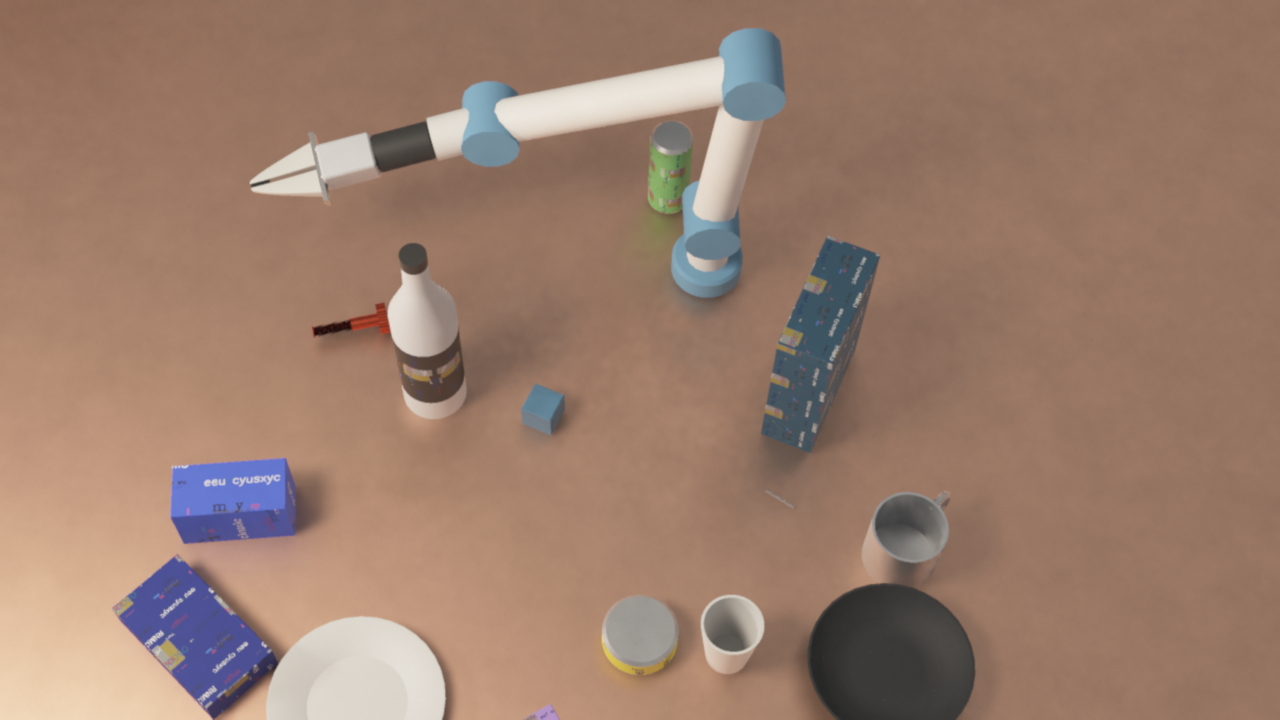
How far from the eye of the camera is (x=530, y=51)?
2.337 metres

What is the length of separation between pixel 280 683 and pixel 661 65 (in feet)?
3.227

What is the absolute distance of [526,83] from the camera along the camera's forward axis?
2.309 metres

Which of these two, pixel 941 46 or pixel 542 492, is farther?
pixel 941 46

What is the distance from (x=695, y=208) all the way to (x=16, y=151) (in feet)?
2.982

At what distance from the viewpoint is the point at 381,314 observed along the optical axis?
6.818ft

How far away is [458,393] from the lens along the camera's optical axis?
6.659 ft

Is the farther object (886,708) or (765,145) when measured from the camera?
(765,145)

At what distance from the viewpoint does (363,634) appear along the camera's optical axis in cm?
189.9

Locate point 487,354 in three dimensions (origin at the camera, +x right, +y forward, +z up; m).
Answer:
(-0.188, 2.096, 0.007)

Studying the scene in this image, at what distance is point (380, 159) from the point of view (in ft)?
6.464

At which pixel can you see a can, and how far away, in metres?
(669,165), 2.113 metres

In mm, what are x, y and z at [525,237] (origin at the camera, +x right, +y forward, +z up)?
(-147, 2184, 157)

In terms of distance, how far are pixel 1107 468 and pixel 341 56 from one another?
114.5 centimetres

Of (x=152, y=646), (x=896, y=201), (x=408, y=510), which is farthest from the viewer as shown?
(x=896, y=201)

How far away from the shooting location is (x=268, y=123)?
2265mm

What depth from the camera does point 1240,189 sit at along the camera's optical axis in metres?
2.250

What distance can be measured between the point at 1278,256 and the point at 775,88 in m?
0.804
